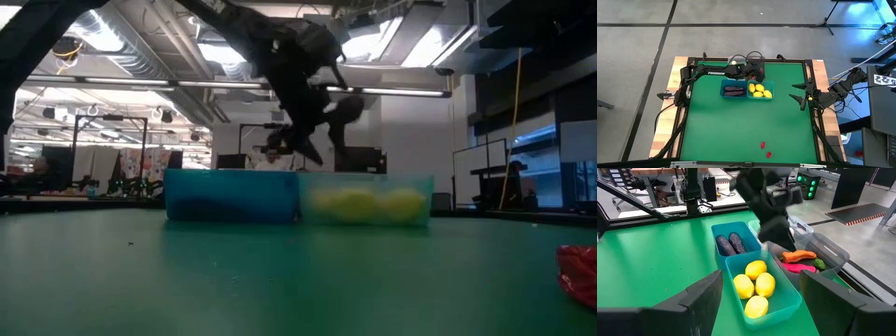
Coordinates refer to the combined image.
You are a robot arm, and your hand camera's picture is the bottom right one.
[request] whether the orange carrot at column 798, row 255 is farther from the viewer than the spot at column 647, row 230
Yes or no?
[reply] no
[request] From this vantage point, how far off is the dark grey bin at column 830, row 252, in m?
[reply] 0.471 meters
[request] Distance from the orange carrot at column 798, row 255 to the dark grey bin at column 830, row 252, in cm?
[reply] 9.7 centimeters
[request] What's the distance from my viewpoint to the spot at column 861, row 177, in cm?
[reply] 310.1 centimeters
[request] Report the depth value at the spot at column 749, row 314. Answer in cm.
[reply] 33.5 centimeters
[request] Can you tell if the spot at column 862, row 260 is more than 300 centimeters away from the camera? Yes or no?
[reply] no
